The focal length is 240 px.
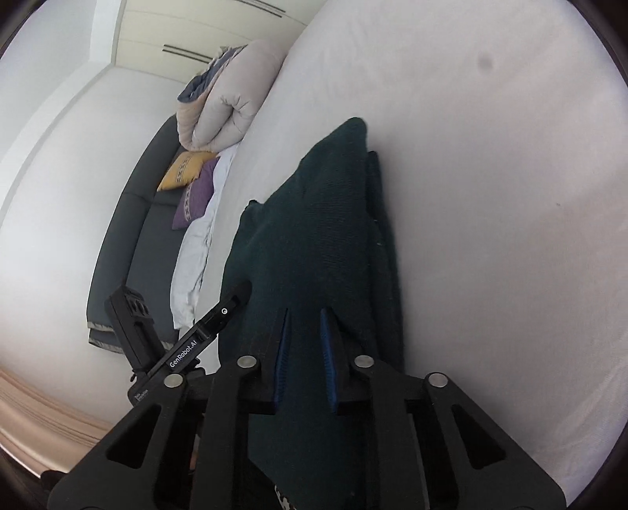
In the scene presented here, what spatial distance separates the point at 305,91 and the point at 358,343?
1.465 ft

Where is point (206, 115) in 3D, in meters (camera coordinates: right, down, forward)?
(-0.545, -0.755, 1.049)

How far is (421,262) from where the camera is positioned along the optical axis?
0.103 m

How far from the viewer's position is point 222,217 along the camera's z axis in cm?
83.7

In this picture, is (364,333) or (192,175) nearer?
(364,333)

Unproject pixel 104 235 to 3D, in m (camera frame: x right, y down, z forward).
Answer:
(-1.562, -0.170, 1.374)

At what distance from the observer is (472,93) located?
87mm

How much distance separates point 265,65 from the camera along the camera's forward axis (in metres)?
0.948

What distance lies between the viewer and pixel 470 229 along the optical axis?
3.33 inches

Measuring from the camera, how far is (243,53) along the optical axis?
91.9 cm

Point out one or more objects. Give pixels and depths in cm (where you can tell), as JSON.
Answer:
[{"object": "dark headboard", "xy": [130, 235], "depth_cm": 138.9}, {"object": "garment", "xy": [314, 235]}]

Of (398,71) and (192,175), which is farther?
(192,175)

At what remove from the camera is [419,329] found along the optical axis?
9.4 cm

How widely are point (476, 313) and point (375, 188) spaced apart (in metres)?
0.094

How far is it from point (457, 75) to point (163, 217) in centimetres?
182.9

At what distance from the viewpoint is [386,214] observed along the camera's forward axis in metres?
0.132

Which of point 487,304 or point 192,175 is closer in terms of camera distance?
point 487,304

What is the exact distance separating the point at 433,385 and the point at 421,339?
32 millimetres
